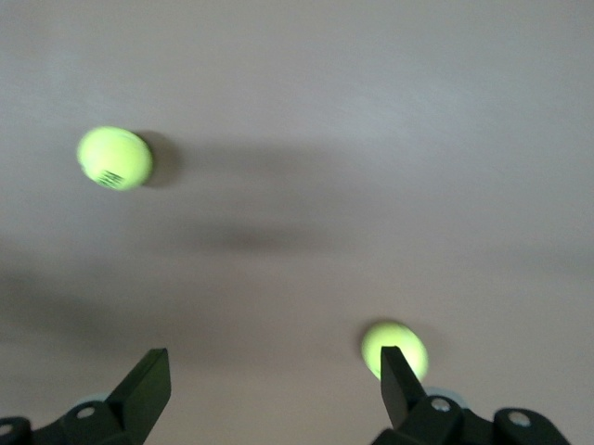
<question>Work out how far the surface at (499, 324) is from the camera's viewpoint.</question>
<answer>About 17.1 in from the camera.</answer>
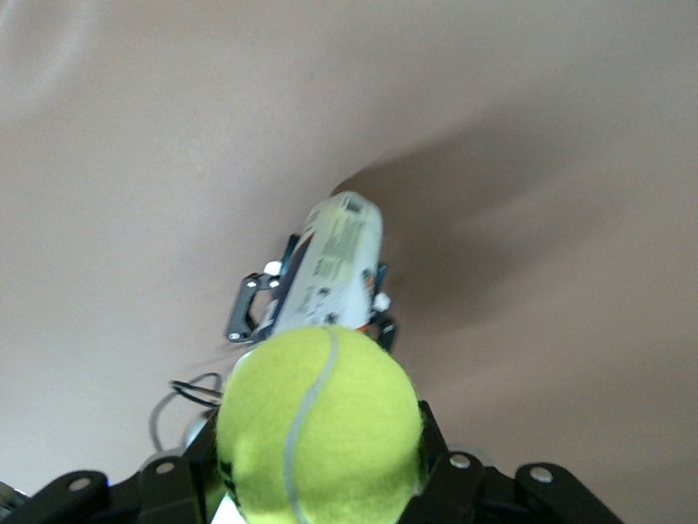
<question>Work out how far the surface at (362, 121) is from the camera's viewpoint.</question>
<answer>About 14.8 in from the camera.</answer>
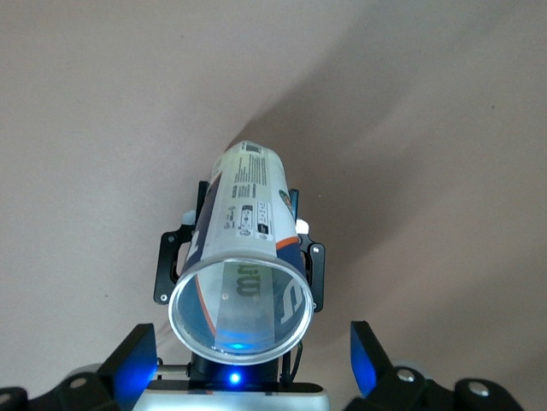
<question>Work out how far the surface at (445, 57) is from the camera's viewpoint.</question>
<answer>About 11.9 in from the camera.</answer>
